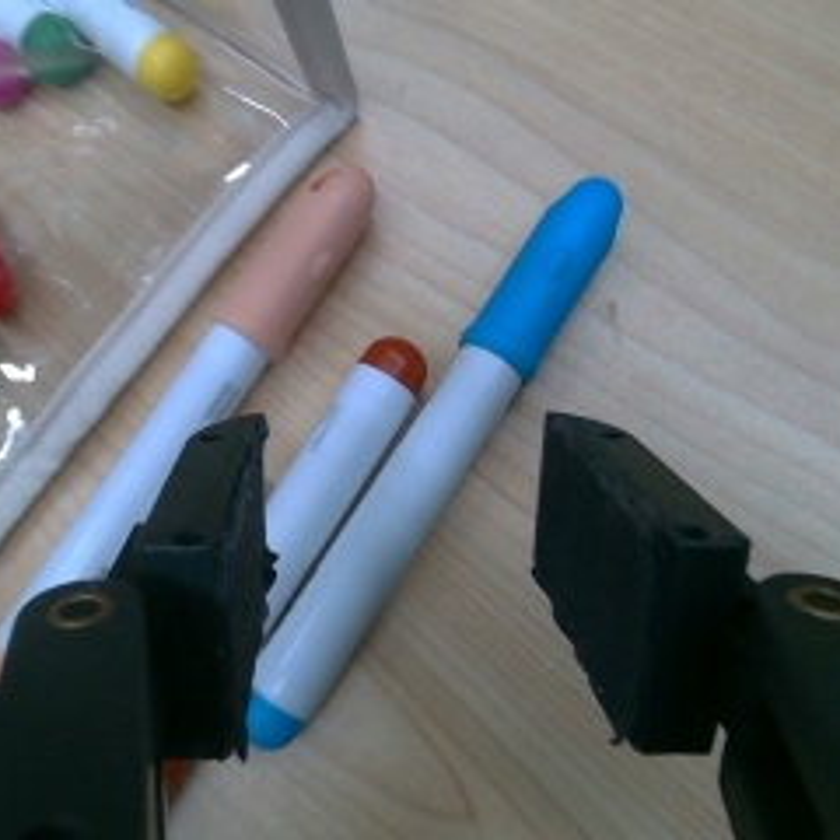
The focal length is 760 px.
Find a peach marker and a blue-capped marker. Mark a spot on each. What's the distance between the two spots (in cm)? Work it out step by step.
Peach marker: at (306, 243), depth ~ 16.6 cm
Blue-capped marker: at (512, 330), depth ~ 15.4 cm
Offset in the image plane ~ 4.7 cm
Depth offset = 16.6 - 15.4 = 1.2 cm
Total distance = sqrt(offset in the image plane**2 + depth offset**2) = sqrt(4.7**2 + 1.2**2) = 4.9 cm
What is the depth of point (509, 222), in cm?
17.6
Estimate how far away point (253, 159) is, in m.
0.18
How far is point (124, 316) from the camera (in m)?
0.17
